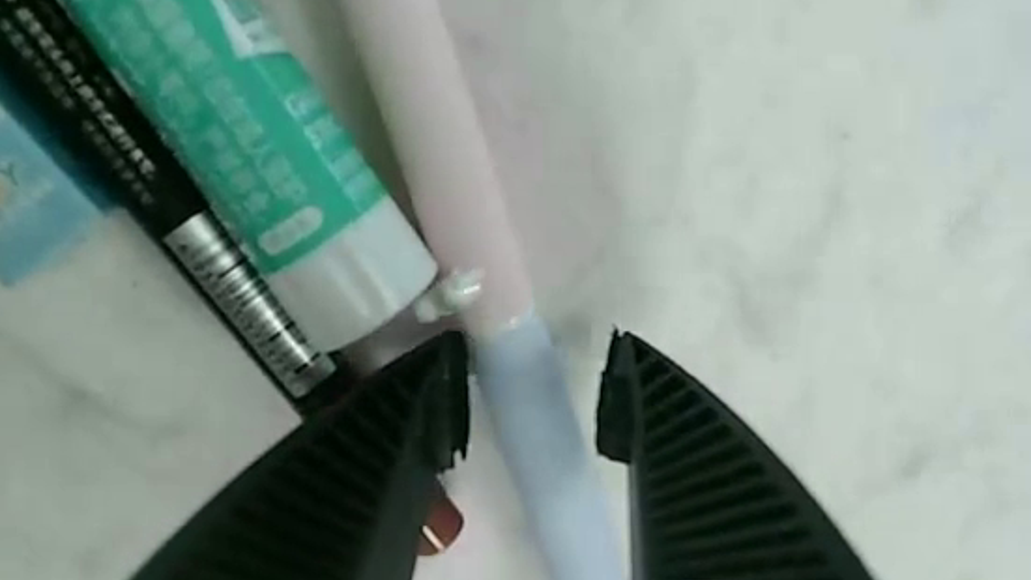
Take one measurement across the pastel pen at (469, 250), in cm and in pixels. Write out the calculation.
True size ≈ 1.3 cm
Opposite edges: (438, 261), (515, 234)
Size in the image = √((515 - 438)² + (261 - 234)²) = 82 px
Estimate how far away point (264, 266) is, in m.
0.11
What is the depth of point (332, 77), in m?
0.13
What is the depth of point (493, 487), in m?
0.14
